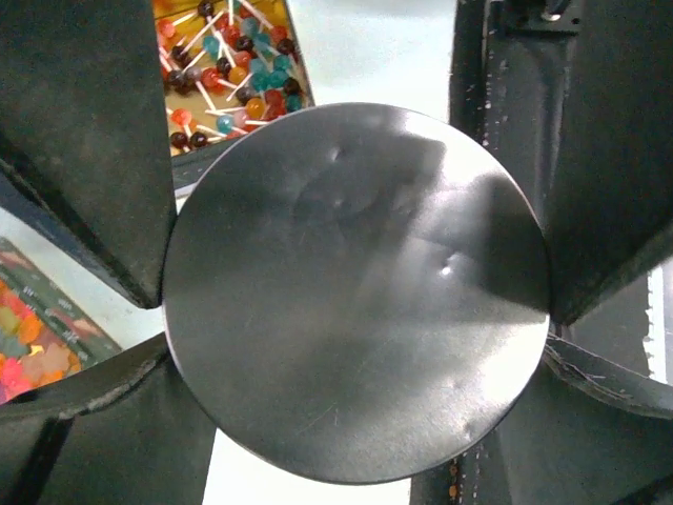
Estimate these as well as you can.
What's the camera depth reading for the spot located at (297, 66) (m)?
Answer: 0.367 m
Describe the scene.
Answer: A large, round, shiny dark disc fills the middle of the view, with black gripper-like parts around it. Behind it are colourful lollipops on a yellowish background at the top and bright, gummy-like sweets shown at the left. Parts of a white surface show between them.
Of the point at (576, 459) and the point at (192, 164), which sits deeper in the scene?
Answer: the point at (192, 164)
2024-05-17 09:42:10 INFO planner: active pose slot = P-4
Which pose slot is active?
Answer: The active pose slot is P-4.
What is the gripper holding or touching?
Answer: Apparently a round, shiny dark disc
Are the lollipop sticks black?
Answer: No, they're white
